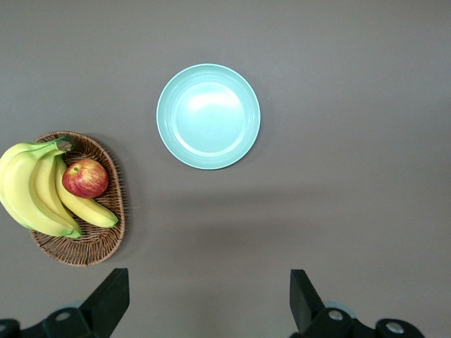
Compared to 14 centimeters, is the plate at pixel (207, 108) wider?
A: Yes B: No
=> A
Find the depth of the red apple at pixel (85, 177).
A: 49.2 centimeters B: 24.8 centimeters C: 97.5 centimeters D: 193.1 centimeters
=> A
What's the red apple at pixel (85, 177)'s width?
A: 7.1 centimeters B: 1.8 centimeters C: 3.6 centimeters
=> A
